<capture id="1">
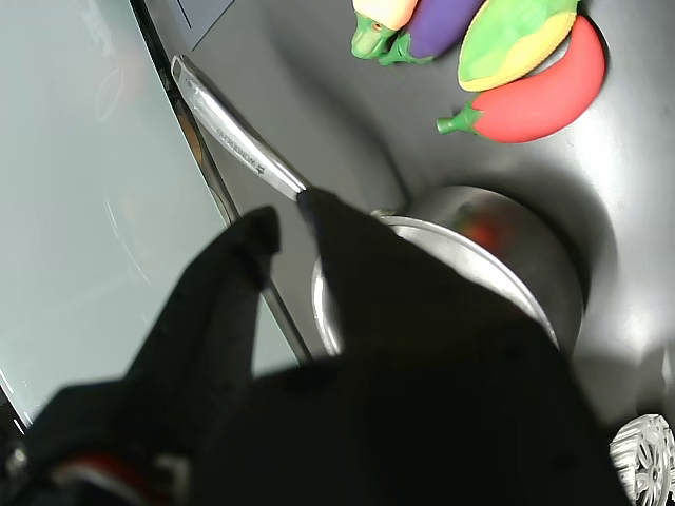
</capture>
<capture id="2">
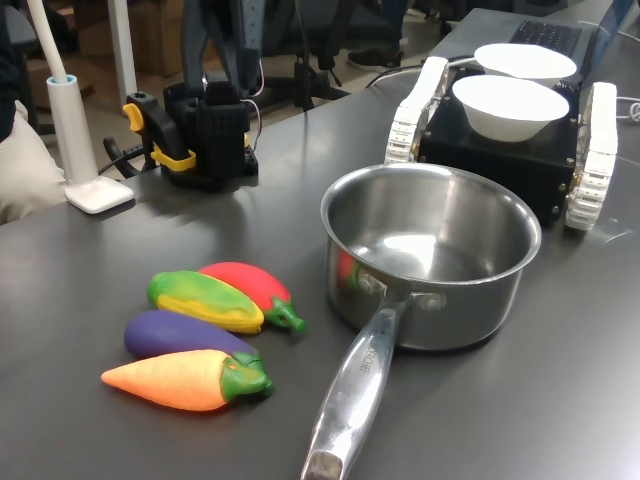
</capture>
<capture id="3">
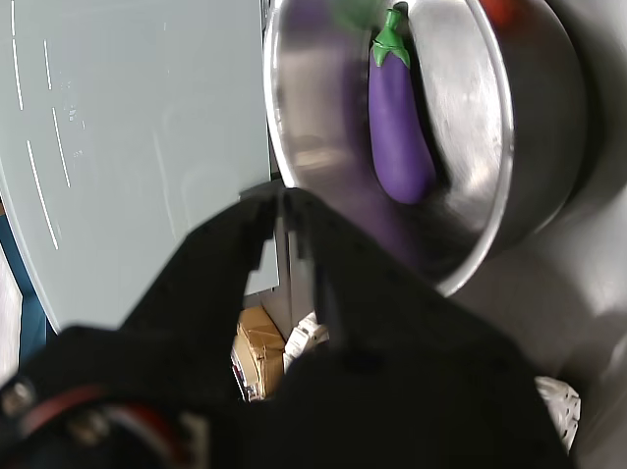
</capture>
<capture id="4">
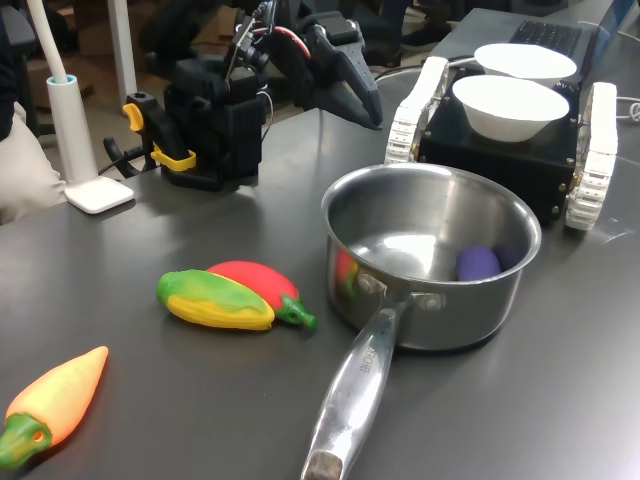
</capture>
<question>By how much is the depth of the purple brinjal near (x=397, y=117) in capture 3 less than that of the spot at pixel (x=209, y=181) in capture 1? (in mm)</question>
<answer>308 millimetres</answer>
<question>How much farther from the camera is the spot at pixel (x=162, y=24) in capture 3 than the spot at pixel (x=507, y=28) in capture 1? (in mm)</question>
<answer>214 millimetres</answer>
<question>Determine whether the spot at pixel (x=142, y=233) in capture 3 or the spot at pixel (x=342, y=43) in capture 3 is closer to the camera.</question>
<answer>the spot at pixel (x=342, y=43) in capture 3</answer>
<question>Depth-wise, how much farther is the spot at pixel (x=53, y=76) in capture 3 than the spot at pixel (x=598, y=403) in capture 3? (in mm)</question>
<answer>approx. 203 millimetres</answer>
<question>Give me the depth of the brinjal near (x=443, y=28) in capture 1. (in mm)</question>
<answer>approx. 268 millimetres</answer>
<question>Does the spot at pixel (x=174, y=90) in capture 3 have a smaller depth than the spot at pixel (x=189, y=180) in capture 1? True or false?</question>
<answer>true</answer>
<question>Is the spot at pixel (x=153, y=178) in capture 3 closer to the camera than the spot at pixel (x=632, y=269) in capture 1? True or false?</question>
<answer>false</answer>
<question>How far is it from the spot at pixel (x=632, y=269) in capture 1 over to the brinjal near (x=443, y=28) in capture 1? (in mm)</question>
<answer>approx. 223 millimetres</answer>
